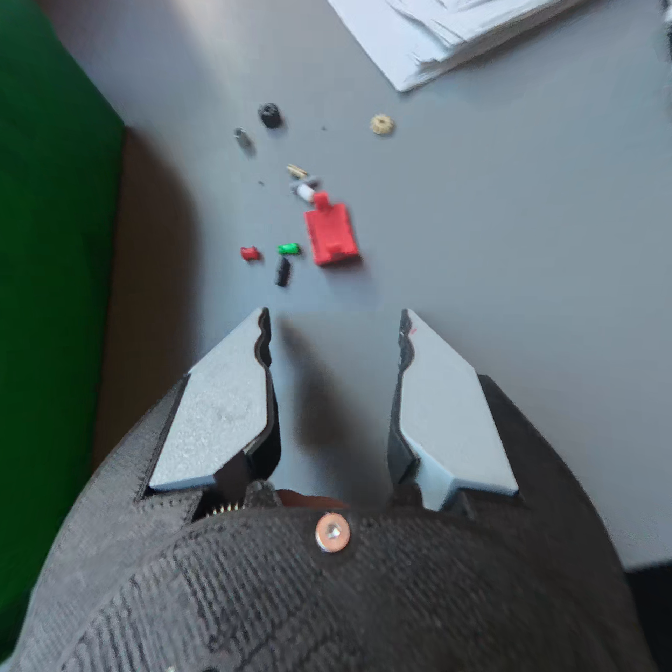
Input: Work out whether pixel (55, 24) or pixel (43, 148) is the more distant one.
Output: Pixel (55, 24) is the more distant one.
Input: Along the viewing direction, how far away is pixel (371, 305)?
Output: About 157 millimeters from the camera.
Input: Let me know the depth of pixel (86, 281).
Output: Its depth is about 157 millimeters.
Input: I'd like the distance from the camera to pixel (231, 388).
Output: 85 millimeters or so.
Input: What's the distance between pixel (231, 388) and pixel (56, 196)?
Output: My estimate is 149 millimeters.
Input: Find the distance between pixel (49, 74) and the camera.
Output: Pixel (49, 74) sits about 140 millimeters away.
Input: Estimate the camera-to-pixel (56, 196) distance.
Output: Pixel (56, 196) sits about 142 millimeters away.
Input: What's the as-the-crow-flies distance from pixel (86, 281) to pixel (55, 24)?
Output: Approximately 239 millimeters.
